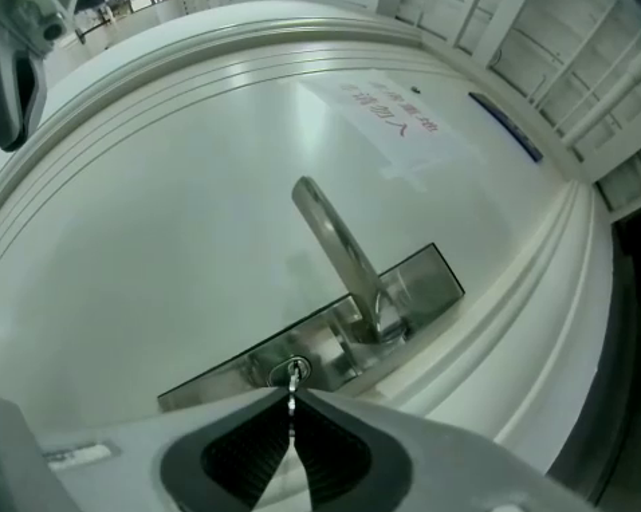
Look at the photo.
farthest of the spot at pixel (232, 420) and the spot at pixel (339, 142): spot at pixel (339, 142)
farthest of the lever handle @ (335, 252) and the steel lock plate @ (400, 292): steel lock plate
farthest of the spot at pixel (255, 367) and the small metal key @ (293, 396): spot at pixel (255, 367)
